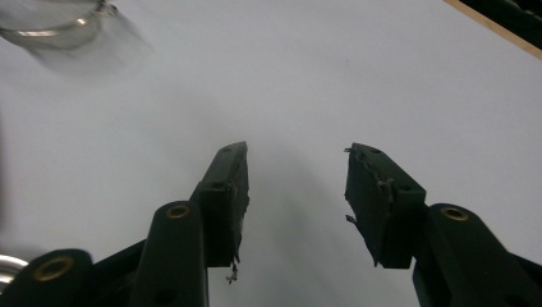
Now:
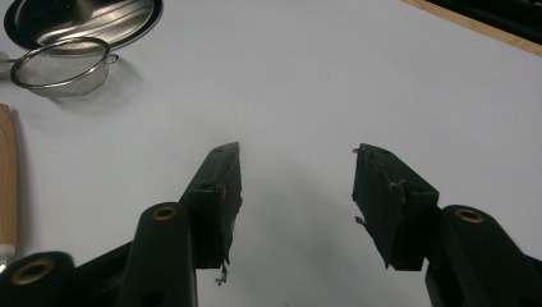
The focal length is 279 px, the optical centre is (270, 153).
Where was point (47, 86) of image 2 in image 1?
[24, 33]
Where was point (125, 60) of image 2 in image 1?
[122, 14]
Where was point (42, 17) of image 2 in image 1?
out of view
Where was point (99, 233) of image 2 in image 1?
[86, 218]
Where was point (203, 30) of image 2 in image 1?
out of view
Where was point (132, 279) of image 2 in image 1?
on the gripper
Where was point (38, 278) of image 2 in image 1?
on the gripper
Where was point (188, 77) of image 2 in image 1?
[195, 44]
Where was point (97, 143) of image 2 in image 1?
[86, 111]
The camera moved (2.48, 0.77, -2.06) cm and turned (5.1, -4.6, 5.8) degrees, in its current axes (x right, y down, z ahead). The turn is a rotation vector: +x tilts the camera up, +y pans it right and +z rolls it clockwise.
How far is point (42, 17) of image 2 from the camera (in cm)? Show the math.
Match in image 1: out of view, so can't triangulate
Estimated depth ≈ 27.0 cm
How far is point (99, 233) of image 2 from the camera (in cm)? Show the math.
Match in image 1: (86, 218)
Lens distortion: small
With the camera's turn undone = (86, 218) rotated by (-5.1, 4.6, -5.8) degrees = (121, 258)
Disparity in y = 258 - 233 = 25 px
Pixels from centre = 258 - 153 = 105 px
Depth = (focal length × move down - pixels from centre × move ahead) / disparity = (279 × 0.77 - 105 × (-2.06)) / 25 = (214.83 - (-216.3)) / 25 = 431.13 / 25 = 17.2 cm
